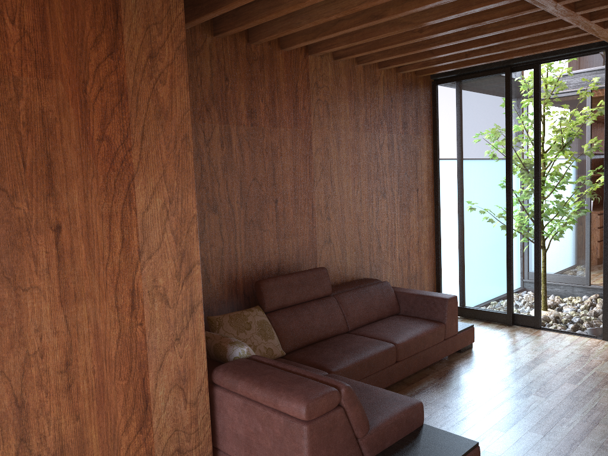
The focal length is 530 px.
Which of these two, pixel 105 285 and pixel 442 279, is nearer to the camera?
pixel 105 285

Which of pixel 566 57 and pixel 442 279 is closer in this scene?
pixel 566 57

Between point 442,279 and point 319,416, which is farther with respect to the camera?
point 442,279

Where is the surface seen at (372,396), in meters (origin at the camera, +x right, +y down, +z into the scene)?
(0.29, 0.81, 2.57)

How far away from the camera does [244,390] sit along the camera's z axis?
221 centimetres

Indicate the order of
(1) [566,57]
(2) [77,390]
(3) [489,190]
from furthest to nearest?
1. (3) [489,190]
2. (1) [566,57]
3. (2) [77,390]

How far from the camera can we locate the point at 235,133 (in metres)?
3.42

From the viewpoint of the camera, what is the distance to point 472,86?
4774mm

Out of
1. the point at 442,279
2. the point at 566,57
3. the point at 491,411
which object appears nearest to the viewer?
the point at 491,411

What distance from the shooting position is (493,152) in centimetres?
470

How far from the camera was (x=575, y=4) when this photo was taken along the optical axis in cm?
309

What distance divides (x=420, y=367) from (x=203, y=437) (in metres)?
1.79

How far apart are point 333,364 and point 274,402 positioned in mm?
1037

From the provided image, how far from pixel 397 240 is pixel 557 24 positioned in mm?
2108

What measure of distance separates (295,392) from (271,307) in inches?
52.2

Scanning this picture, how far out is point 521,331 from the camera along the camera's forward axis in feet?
15.0

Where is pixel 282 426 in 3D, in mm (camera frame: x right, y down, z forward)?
(-118, 763, 2059)

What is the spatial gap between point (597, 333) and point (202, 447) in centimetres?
356

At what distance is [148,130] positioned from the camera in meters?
2.08

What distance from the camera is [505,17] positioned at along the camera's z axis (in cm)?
313

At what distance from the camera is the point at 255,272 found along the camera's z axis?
357cm

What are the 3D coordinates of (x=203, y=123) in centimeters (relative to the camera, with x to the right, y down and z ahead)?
(-67, -66, 324)

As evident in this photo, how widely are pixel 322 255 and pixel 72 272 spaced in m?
2.35
